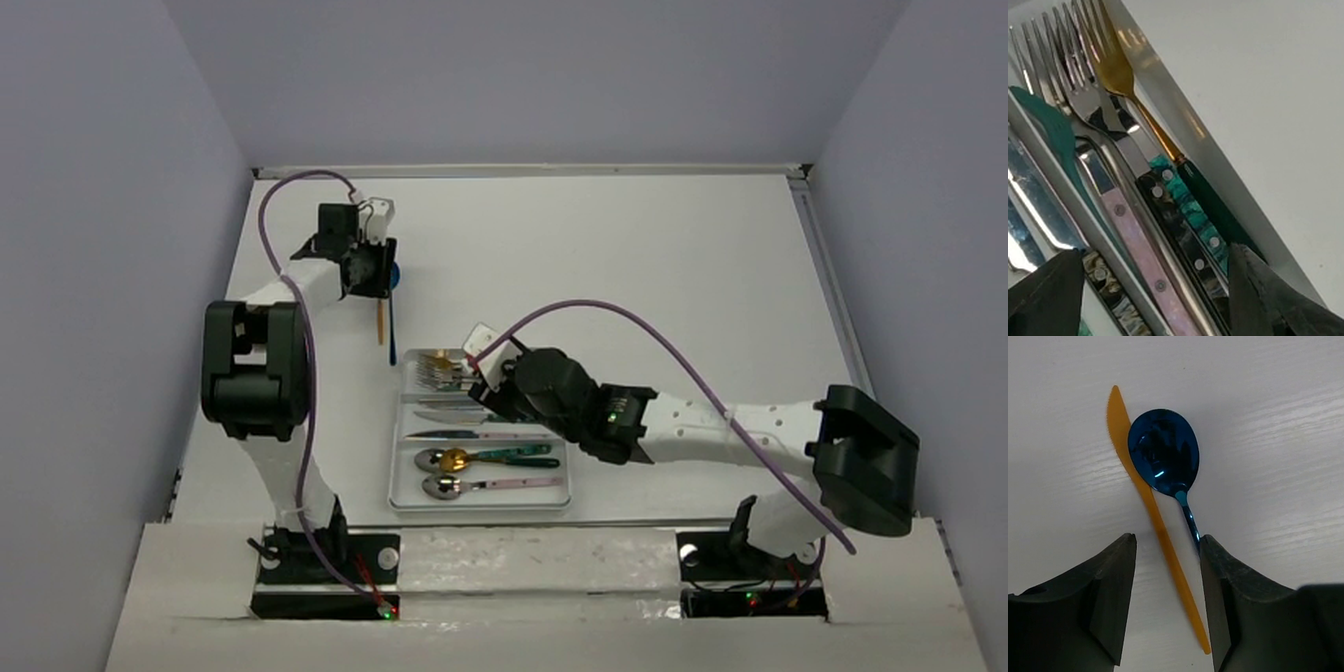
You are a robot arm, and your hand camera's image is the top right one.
Operator: Tell me the distance from the camera to the tray near (1140, 40).
A) 0.283m
B) 0.135m
C) 0.093m
D) 0.196m
Robot: A)
Operator: Depth comparison between the spot at pixel (1169, 183) and the spot at pixel (1266, 314): which is farther?
A) the spot at pixel (1266, 314)
B) the spot at pixel (1169, 183)
Robot: B)
Operator: What's the distance from my viewpoint to the spot at pixel (1103, 101)?
A) 0.292m
B) 0.586m
Robot: A)
Operator: For the log: distance between the spot at pixel (1248, 244) and the tray near (1140, 40)?
A) 0.129m
B) 0.072m
Robot: A)
Operator: In this image, which is closer: the spot at pixel (1248, 244) or the spot at pixel (1338, 118)?
A) the spot at pixel (1338, 118)
B) the spot at pixel (1248, 244)
Robot: B)
